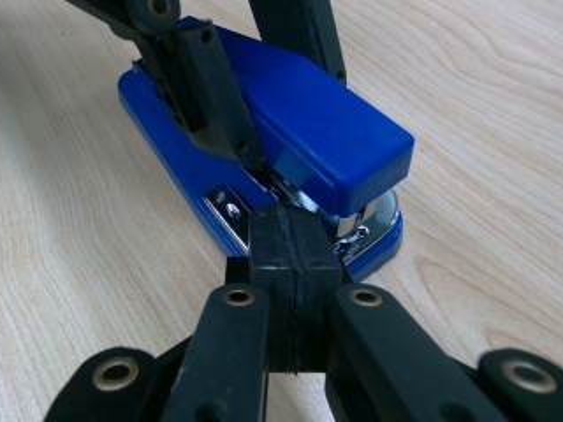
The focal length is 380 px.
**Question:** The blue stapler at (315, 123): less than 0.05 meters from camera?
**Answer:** nope

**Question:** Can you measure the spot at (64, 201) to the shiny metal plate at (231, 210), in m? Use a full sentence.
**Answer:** The direct distance between the spot at (64, 201) and the shiny metal plate at (231, 210) works out to 0.072 meters.

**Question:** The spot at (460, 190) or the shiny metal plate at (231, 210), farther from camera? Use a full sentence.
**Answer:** Of the two, the spot at (460, 190) and the shiny metal plate at (231, 210), the farther is the spot at (460, 190).

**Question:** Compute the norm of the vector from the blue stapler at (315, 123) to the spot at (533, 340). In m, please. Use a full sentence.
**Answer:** As the crow flies, the blue stapler at (315, 123) to the spot at (533, 340) is 0.094 meters.

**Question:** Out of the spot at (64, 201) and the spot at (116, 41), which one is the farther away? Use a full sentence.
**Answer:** Seen from the camera, of the spot at (64, 201) and the spot at (116, 41) the further one is the spot at (116, 41).

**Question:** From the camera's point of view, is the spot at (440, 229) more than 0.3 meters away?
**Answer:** nope

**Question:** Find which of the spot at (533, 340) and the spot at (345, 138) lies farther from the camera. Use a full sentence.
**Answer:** Of the spot at (533, 340) and the spot at (345, 138), the more distant from the viewpoint is the spot at (533, 340).

